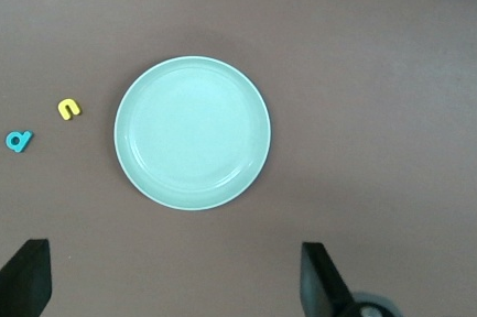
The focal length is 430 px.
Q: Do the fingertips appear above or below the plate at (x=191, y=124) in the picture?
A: below
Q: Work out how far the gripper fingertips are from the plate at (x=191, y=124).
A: ~39.9 centimetres
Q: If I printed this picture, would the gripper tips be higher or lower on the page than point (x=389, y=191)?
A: lower
